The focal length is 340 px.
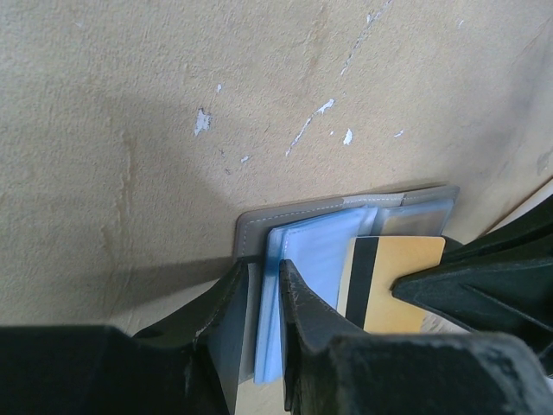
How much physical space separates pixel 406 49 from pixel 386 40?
15 mm

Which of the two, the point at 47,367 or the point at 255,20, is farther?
the point at 255,20

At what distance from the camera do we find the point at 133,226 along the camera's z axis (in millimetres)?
115

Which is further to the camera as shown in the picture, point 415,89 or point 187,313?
point 415,89

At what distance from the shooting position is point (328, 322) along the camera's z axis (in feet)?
0.26

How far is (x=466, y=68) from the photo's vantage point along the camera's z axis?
0.593 feet

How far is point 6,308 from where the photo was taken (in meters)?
0.10

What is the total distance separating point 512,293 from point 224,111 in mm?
171

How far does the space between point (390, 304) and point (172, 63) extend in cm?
17.9

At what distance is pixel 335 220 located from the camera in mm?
167

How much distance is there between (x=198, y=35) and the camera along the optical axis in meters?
0.10

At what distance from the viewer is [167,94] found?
102 millimetres

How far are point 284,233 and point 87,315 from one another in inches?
3.21

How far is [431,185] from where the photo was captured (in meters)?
0.22

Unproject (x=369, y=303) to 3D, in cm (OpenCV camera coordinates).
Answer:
(5.4, 5.6, 20.3)

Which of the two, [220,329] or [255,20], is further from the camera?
[255,20]

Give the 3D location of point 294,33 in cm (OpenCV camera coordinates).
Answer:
(0.5, -6.2, 11.6)

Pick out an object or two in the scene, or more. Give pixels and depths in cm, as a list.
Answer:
- orange-gold card [404,255]: 19.1 cm
- light blue card [315,251]: 16.6 cm
